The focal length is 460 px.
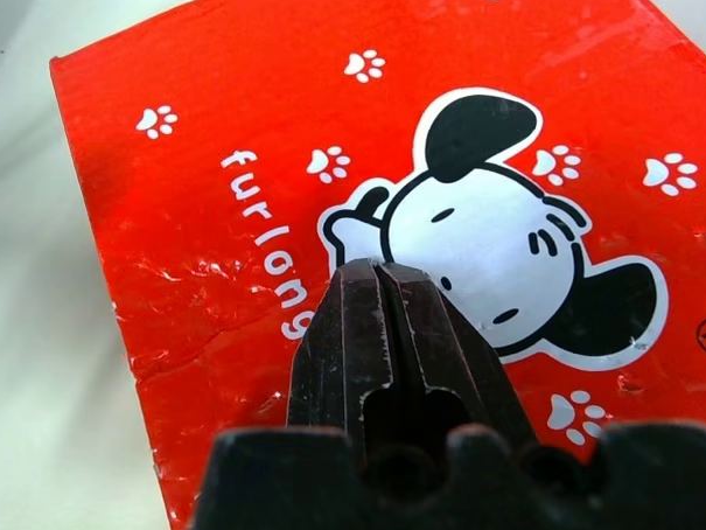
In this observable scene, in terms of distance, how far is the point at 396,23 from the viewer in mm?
143

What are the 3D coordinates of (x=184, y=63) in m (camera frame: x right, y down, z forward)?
(-0.054, -0.065, 0.146)

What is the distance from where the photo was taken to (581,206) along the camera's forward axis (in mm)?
116

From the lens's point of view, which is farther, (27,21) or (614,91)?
(27,21)

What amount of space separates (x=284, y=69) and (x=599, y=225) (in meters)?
0.10

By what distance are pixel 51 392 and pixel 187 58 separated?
0.388 feet

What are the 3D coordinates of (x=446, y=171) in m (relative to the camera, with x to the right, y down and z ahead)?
(0.025, -0.025, 0.122)

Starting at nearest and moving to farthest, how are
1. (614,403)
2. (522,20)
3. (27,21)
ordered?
(614,403) < (522,20) < (27,21)

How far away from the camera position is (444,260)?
0.11 meters

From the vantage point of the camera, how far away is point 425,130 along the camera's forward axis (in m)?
0.13

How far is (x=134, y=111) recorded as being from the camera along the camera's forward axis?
141 mm

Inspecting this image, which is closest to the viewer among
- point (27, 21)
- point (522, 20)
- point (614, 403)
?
point (614, 403)

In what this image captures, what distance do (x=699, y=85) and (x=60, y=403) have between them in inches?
8.39

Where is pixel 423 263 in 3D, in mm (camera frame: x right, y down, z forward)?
(17, -1, 114)

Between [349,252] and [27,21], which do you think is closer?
[349,252]

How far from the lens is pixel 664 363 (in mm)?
100

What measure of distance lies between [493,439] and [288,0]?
14.7 cm

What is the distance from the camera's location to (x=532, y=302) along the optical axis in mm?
108

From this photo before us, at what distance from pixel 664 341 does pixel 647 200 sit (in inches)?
1.41

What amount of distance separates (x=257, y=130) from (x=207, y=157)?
1.7cm

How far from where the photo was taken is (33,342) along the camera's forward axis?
0.15 m

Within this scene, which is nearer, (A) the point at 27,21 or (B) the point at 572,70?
(B) the point at 572,70

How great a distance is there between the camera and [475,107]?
0.13 meters
